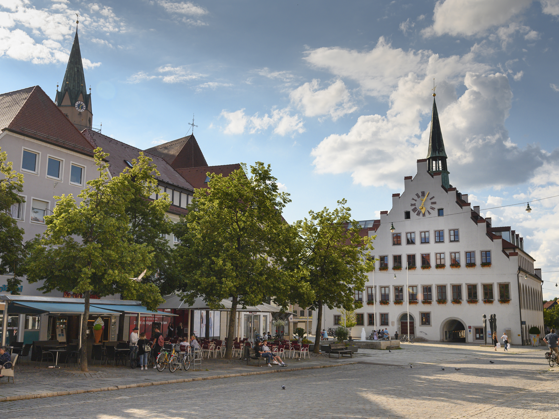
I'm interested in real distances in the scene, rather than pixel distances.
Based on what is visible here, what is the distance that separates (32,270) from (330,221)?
19.3 m

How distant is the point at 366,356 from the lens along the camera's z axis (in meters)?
34.4

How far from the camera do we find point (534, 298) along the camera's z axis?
6895 cm

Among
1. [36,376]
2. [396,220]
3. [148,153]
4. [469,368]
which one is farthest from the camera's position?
[396,220]

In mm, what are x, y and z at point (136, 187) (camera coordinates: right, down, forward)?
(-6926, -1080, 26317)

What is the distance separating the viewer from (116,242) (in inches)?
824

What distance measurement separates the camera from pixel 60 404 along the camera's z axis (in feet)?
43.7

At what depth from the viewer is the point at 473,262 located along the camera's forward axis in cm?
6003

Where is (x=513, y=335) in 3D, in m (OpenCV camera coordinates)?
(24.61, 13.33, 56.73)

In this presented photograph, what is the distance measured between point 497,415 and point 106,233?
48.5ft

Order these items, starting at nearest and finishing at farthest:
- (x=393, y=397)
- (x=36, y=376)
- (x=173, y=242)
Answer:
(x=393, y=397)
(x=36, y=376)
(x=173, y=242)

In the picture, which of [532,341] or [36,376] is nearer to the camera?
[36,376]

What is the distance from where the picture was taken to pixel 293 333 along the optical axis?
2417 inches

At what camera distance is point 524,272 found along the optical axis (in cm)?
5977

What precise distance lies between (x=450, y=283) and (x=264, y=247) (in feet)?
127

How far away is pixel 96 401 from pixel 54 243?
8.42 meters

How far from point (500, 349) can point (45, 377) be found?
40.1 m

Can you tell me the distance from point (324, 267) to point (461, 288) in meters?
32.1

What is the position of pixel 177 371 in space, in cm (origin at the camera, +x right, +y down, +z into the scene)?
(-421, 667, 2228)

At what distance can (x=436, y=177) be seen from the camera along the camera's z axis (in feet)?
211

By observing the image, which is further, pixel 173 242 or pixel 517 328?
pixel 517 328

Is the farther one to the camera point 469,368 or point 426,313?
point 426,313

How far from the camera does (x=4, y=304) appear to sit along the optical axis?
60.2 ft
